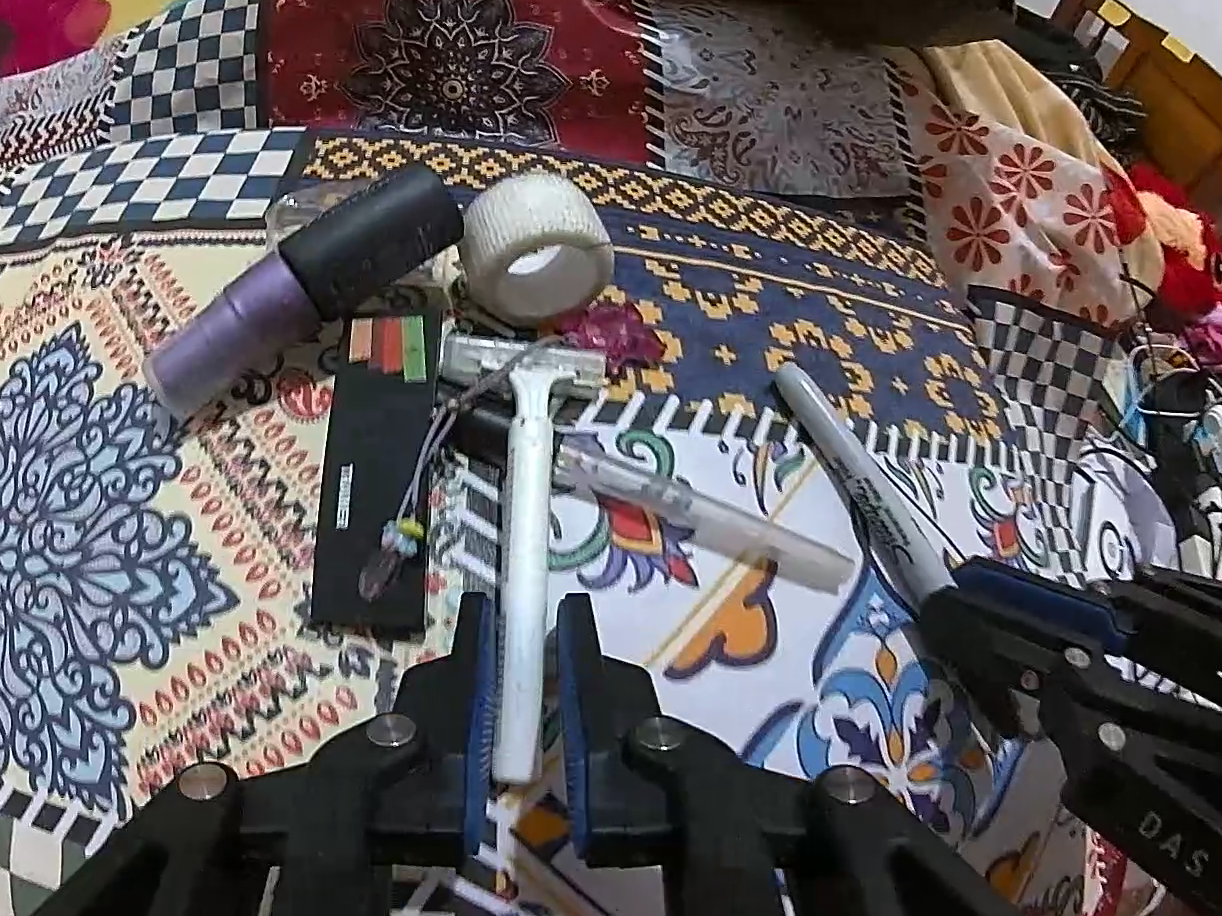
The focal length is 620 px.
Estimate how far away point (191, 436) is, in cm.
13.6
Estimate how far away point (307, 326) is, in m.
0.135
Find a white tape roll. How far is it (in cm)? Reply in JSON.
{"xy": [536, 246], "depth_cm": 14.5}
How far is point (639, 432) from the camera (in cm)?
15.7
